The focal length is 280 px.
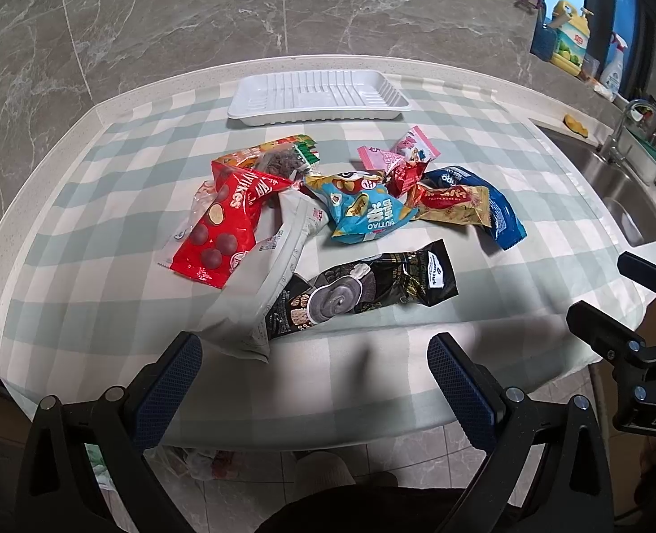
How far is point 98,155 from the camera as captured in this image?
1.105 ft

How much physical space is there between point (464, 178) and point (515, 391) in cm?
24.5

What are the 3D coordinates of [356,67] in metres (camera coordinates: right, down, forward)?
(0.064, -0.403, 0.457)

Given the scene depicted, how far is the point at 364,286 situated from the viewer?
18.2cm

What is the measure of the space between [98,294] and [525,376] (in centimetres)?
39.3

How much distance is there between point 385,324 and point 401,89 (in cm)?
49.4

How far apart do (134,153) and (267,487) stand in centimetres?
102.6

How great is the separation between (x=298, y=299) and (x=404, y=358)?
8.2 centimetres

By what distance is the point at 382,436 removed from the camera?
15.7 cm

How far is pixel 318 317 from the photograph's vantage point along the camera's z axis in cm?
17.9

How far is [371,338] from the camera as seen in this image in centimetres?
17.8

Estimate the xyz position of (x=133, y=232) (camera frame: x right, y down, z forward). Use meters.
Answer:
(-0.210, -0.035, 0.244)

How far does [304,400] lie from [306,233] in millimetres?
117

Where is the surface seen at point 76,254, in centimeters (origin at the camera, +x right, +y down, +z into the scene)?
(-29.5, -1.1, 22.6)

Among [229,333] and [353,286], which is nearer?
[229,333]

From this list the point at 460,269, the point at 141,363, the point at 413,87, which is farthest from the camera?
the point at 413,87

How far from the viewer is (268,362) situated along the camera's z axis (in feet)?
0.571

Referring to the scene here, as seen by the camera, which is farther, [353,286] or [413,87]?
[413,87]

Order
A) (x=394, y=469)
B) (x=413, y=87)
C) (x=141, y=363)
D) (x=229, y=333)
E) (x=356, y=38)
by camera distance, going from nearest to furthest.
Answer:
(x=229, y=333)
(x=141, y=363)
(x=356, y=38)
(x=413, y=87)
(x=394, y=469)

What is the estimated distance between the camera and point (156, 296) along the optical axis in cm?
20.6

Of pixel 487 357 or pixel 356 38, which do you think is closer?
pixel 487 357

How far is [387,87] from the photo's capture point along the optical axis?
41.5cm

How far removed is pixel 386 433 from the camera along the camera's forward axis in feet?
0.516
